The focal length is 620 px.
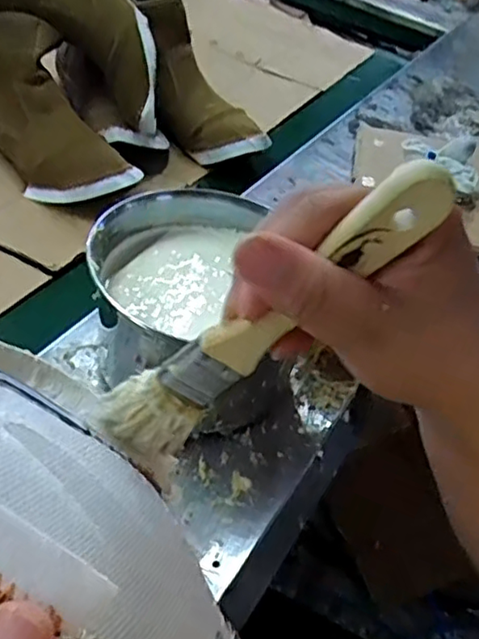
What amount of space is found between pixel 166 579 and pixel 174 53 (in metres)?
0.815

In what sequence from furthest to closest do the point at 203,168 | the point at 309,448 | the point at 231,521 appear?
1. the point at 203,168
2. the point at 309,448
3. the point at 231,521

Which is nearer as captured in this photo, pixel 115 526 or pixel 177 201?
pixel 115 526

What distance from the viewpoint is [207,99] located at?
88.9 centimetres

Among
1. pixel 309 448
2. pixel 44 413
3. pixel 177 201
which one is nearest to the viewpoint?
pixel 44 413

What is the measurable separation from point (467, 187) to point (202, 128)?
1.226ft

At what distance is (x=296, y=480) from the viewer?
44.9 cm

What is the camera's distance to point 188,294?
0.471 meters

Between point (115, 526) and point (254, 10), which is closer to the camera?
point (115, 526)

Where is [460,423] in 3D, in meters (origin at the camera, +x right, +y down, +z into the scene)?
(0.086, 0.040, 0.233)

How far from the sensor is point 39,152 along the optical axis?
0.777 metres

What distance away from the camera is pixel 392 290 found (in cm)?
20.1

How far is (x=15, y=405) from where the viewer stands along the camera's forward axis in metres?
0.219

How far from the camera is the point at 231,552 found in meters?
0.403

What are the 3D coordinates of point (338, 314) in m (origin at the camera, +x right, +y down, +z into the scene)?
(0.031, -0.001, 0.192)

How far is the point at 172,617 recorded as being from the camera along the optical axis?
20.5 centimetres

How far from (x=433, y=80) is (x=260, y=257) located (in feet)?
3.499

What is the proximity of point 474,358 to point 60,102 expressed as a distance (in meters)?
0.682

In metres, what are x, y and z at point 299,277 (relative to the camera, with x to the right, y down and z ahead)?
(0.019, -0.013, 0.191)

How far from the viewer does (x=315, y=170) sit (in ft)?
2.602

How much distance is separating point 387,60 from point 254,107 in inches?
13.11

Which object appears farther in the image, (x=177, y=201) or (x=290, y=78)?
(x=290, y=78)

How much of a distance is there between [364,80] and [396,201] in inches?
44.76
